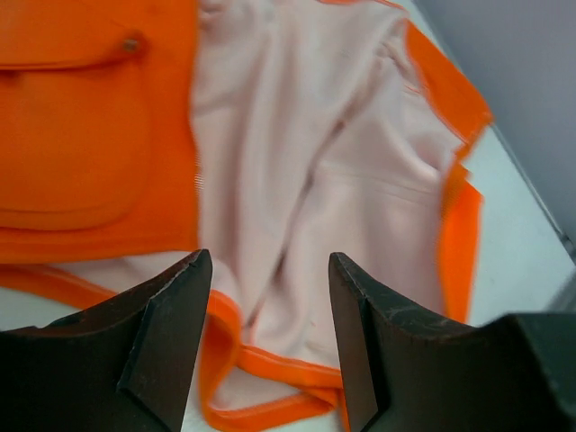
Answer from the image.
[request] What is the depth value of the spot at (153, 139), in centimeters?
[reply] Approximately 30.5 centimeters
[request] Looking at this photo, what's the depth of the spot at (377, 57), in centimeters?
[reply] Approximately 44.7 centimeters
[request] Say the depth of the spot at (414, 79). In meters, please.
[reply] Approximately 0.495 meters
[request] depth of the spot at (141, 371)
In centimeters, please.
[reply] Approximately 7.9 centimeters
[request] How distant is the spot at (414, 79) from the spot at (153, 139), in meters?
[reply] Approximately 0.376 meters
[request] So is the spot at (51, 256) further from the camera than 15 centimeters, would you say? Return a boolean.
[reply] True
